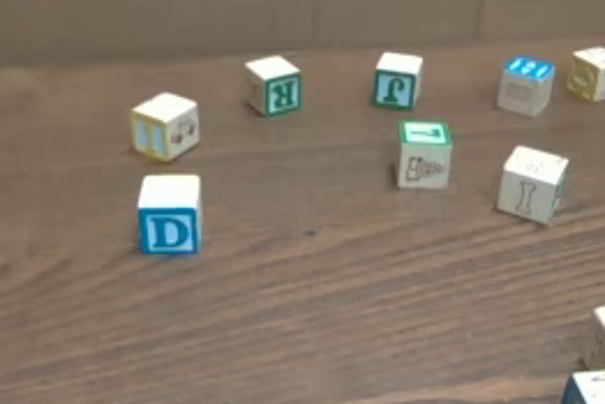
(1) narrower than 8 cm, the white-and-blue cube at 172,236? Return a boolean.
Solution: True
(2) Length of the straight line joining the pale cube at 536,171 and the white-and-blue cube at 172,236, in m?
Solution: The distance is about 0.202 m.
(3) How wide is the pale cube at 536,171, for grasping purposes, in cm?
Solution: My estimate is 3.4 cm.
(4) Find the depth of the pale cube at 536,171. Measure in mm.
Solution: Approximately 418 mm.
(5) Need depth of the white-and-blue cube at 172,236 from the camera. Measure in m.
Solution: Roughly 0.385 m from the viewpoint.
